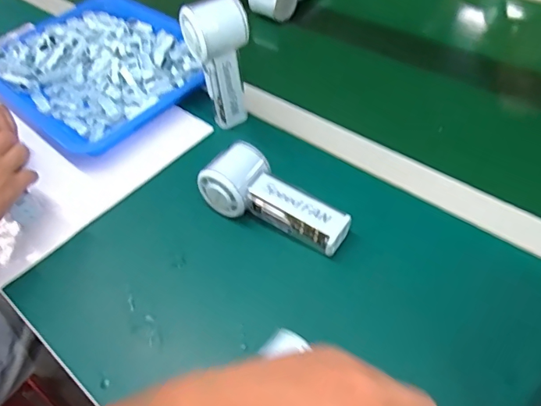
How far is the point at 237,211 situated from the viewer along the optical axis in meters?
0.48

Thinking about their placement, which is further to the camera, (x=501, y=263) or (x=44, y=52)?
(x=44, y=52)

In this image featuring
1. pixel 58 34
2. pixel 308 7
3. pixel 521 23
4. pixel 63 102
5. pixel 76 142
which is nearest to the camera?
pixel 76 142

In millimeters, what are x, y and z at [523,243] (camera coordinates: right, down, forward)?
(247, 40, 479)

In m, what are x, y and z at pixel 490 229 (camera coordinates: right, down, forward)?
(0.222, 0.026, 0.494)

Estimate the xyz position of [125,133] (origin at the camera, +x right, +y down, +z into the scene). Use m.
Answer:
(-0.181, -0.087, 0.587)

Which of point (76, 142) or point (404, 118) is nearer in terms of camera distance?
point (76, 142)

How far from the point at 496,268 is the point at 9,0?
1090mm

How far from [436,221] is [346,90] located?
508mm

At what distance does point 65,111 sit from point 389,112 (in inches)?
26.32

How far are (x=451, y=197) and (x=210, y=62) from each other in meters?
0.30

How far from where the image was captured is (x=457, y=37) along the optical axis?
106.7 cm

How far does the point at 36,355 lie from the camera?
0.66 meters

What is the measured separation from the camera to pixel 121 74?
64.2cm

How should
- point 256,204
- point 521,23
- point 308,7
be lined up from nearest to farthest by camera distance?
point 256,204, point 308,7, point 521,23

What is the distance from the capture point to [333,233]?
45.0cm

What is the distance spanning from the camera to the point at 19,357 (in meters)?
0.63

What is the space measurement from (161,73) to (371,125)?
534 millimetres

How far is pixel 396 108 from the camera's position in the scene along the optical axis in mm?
1038

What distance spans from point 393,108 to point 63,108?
676 millimetres

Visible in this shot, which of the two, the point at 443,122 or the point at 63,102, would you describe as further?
the point at 443,122

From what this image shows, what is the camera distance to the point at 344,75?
0.93 m

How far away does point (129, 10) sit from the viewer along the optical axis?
2.612ft
